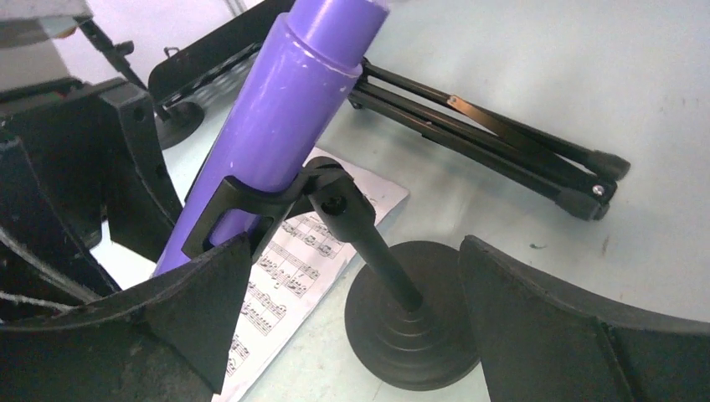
Question: Tell me the distance from the viewpoint to the purple microphone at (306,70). Give it in meters.
Answer: 0.107

Question: Do we move right or left to line up with the purple microphone?
Answer: left

